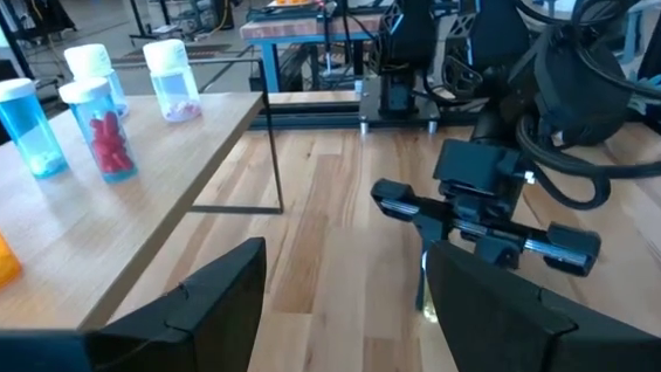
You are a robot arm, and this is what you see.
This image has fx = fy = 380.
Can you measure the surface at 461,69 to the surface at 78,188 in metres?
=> 0.307 m
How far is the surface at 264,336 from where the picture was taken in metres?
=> 0.310 m
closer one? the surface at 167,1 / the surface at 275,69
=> the surface at 275,69
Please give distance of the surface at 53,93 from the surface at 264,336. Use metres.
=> 4.467 m
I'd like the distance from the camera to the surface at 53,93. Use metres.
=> 3.688 m
